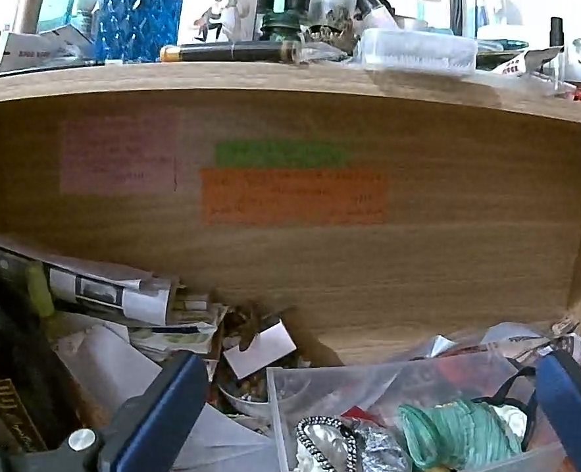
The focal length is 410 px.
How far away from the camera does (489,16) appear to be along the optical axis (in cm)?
36.6

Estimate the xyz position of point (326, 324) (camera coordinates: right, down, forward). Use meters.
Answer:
(0.042, 0.110, 0.494)

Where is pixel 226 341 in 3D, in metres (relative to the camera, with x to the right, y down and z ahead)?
(-0.073, 0.114, 0.429)

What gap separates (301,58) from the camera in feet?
0.683

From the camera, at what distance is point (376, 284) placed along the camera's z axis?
19.08 inches

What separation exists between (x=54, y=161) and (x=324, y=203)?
32.4cm

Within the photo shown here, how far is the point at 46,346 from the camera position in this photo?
0.867ft

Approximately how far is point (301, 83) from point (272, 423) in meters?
0.335

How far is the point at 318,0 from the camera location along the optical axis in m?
0.292

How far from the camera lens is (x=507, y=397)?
1.136ft

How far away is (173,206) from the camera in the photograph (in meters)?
0.439

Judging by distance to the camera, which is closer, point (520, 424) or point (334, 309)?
point (520, 424)

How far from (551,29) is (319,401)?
0.413 m

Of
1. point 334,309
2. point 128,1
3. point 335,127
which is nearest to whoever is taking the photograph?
point 128,1

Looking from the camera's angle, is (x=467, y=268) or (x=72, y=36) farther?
(x=467, y=268)

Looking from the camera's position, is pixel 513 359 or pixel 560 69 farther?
pixel 513 359

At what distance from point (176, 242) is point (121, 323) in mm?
136

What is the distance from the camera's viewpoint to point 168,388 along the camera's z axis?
0.092 meters

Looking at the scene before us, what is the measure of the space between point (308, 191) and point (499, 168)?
0.797 ft

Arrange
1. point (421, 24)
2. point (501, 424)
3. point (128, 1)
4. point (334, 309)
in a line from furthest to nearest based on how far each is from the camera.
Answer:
point (334, 309)
point (421, 24)
point (501, 424)
point (128, 1)

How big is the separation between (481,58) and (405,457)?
0.300 metres

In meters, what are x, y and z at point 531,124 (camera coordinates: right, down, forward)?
(0.303, -0.147, 0.437)

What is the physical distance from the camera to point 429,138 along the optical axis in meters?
0.438
